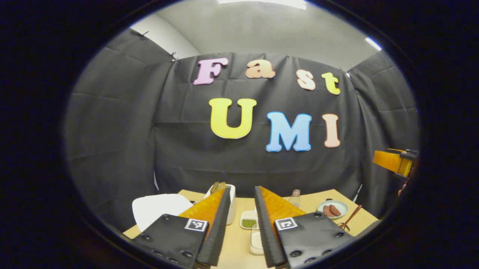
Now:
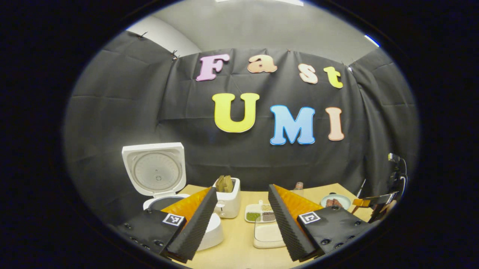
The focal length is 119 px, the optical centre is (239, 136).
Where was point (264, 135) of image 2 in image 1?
[260, 142]
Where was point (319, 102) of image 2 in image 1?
[316, 108]
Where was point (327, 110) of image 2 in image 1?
[323, 116]
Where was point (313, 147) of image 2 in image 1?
[308, 154]
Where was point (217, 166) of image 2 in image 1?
[212, 171]
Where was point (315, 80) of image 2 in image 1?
[312, 87]
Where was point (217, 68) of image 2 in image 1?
[215, 72]
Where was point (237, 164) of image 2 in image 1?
[232, 170]
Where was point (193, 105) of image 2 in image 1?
[189, 109]
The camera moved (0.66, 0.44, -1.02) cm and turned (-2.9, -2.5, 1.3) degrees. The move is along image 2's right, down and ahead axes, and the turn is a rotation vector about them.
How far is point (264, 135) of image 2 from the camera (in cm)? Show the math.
In image 1: (260, 142)
Lens distortion: small
Corrected for the turn = (260, 142) rotated by (2.9, 2.5, -1.3) degrees = (265, 135)
Shift in x = 265 − 264 = 1 px, too small to triangulate
Depth ≈ 84.3 cm
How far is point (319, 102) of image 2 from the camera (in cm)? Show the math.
In image 1: (316, 108)
Lens distortion: too large to triangulate
Depth ≈ 77.3 cm
